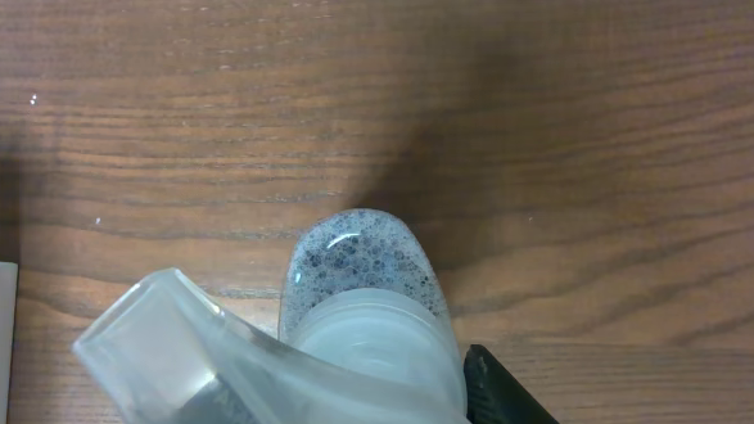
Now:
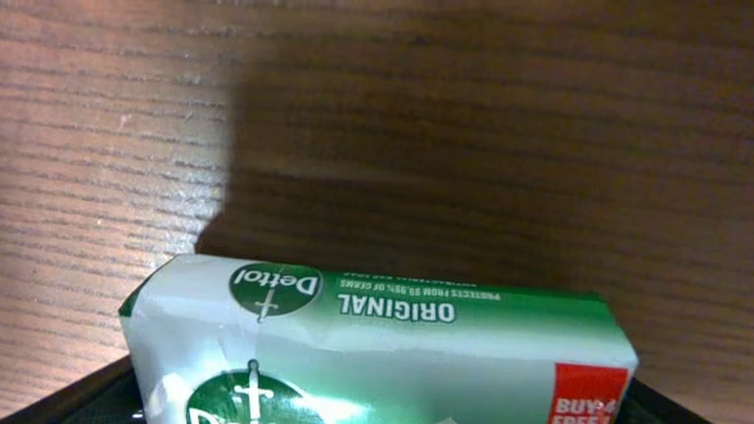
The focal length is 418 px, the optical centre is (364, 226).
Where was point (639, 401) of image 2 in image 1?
on the gripper
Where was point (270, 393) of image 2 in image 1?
out of view
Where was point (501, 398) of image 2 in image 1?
out of view
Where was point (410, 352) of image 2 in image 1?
out of view
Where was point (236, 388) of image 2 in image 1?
out of view
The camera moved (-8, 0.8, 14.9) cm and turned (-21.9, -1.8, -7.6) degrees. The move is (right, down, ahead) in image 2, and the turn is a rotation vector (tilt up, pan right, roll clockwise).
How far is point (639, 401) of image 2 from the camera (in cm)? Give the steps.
Same point in image 1: it moves with the camera, so can't triangulate
Depth by eye ≈ 6.7 cm
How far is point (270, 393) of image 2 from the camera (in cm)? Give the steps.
Same point in image 1: out of view, so can't triangulate
Depth by eye ≈ 6.8 cm
